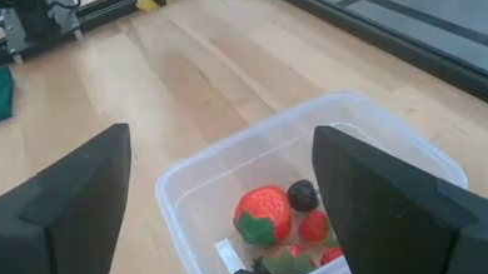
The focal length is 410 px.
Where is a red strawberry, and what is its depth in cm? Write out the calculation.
Location: (262, 215)
Edge pixels: (236, 226), (290, 208)
Size in pixels = √((290 − 236)² + (226 − 208)²) = 57 px
True size ≈ 4.4 cm
Distance from the camera = focal length × true size / size in pixels = 410 × 4.4 / 57 = 31.6 cm
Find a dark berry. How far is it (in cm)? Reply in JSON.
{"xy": [302, 193], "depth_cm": 33.5}
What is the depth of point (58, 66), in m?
0.650
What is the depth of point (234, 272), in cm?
30.4
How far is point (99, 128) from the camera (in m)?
0.498
